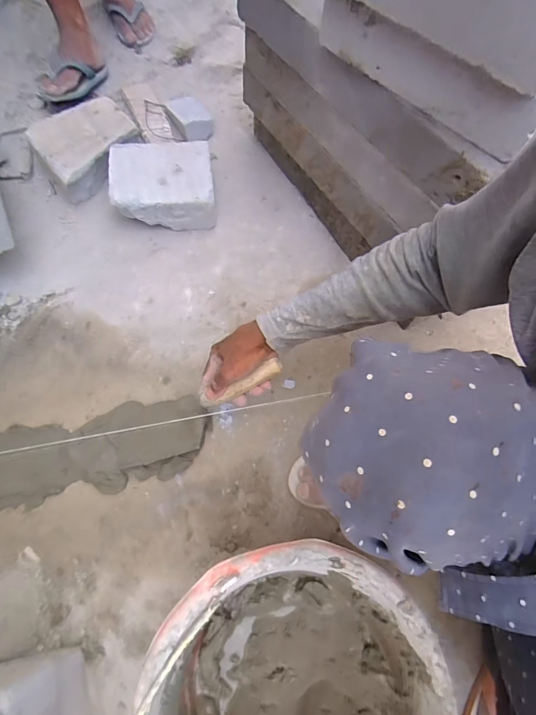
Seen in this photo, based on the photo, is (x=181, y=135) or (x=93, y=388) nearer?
(x=93, y=388)

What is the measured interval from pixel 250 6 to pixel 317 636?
980 mm

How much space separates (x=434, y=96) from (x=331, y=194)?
0.271 metres

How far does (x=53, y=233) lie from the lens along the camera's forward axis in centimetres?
77.3

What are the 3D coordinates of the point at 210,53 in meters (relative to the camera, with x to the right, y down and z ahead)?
(-0.161, -0.853, 1.081)

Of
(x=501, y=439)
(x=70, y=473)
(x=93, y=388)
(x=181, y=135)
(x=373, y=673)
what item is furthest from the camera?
(x=181, y=135)

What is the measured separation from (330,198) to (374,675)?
75.2cm

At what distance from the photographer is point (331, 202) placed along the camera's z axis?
2.453ft

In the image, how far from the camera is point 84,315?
2.279ft

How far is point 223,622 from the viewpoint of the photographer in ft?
1.366

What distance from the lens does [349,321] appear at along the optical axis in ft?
1.447

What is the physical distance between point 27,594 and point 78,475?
0.168m

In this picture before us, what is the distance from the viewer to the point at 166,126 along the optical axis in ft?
2.988

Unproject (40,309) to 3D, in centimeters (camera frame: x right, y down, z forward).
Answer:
(-42.8, -8.8, 69.3)

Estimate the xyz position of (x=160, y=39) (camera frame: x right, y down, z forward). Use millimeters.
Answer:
(-299, -881, 1068)

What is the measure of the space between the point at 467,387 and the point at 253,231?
69.0 cm

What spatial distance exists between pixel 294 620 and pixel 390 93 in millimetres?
698

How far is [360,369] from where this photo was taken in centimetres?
20.7

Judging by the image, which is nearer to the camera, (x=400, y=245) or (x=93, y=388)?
(x=400, y=245)

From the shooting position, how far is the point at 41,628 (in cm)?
48.0

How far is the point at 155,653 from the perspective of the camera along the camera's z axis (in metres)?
0.326

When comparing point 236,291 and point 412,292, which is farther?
point 236,291

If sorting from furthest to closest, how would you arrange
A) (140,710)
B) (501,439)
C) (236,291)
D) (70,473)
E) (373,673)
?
(236,291) → (70,473) → (373,673) → (140,710) → (501,439)
